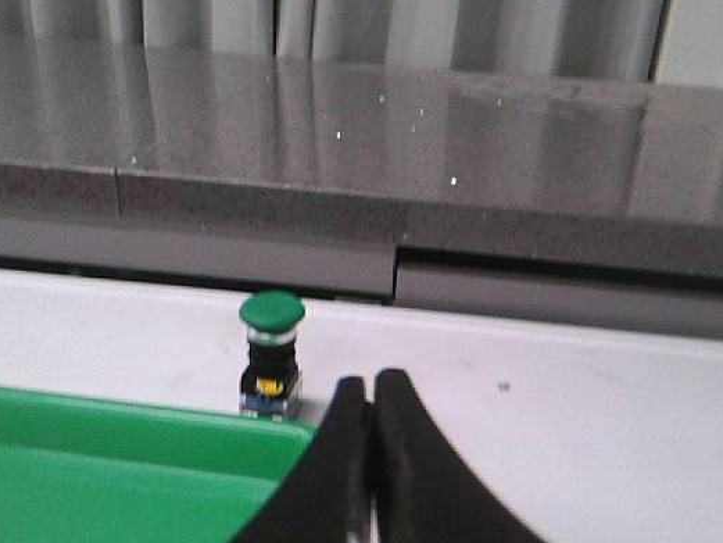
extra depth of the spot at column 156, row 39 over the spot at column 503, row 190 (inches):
19.0
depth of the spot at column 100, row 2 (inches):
40.9
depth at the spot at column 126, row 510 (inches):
14.0
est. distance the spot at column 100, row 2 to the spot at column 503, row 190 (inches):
31.4
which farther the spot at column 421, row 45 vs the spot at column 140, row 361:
spot at column 421, row 45
